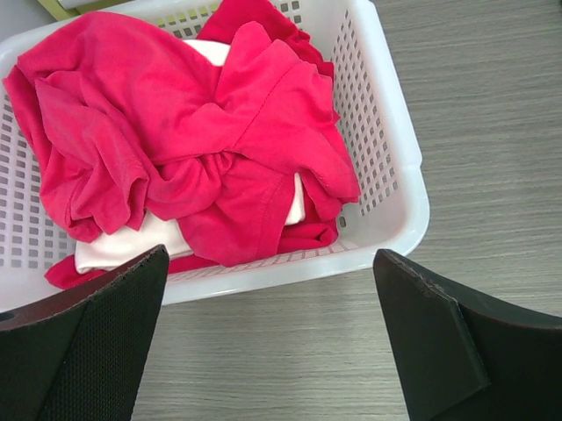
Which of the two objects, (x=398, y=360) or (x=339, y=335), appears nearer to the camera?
(x=398, y=360)

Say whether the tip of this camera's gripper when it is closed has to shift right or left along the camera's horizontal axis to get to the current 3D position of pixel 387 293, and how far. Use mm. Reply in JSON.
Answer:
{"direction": "right", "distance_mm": 44}

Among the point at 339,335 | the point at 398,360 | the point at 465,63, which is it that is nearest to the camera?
the point at 398,360

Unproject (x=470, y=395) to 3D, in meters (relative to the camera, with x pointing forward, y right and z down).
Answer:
(0.078, 0.043, 0.042)

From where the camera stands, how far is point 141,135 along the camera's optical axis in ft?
0.89

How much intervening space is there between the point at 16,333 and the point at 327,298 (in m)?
0.28

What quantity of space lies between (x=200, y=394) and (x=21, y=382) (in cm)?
28.7

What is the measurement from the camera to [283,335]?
12.52 inches

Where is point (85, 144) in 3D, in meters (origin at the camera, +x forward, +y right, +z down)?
(0.276, -0.158, -0.055)

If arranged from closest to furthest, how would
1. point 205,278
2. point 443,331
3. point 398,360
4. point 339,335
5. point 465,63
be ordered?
point 443,331
point 398,360
point 205,278
point 339,335
point 465,63

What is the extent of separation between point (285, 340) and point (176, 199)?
162mm

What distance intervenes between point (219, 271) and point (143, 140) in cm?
11.9

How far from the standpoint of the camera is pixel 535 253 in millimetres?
306

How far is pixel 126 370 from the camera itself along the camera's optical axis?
10.7 centimetres

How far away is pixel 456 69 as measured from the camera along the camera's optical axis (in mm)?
361

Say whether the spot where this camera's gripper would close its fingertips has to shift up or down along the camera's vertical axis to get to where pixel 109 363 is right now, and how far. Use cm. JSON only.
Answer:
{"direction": "down", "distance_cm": 2.4}

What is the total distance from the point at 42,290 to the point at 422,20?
0.47 m

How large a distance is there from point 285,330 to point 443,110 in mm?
271

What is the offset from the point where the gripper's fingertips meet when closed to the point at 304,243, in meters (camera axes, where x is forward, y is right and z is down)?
(0.133, 0.022, 0.007)

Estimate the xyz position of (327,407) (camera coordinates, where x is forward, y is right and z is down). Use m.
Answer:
(0.298, 0.039, 0.170)

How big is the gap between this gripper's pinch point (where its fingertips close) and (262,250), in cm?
12.8

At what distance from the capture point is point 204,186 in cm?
26.3

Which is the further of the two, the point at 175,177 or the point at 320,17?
the point at 320,17

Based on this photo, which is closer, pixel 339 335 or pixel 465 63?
pixel 339 335

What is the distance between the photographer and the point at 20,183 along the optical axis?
0.31 metres

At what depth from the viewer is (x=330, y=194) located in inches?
11.41

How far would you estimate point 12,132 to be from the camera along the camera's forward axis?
316 millimetres
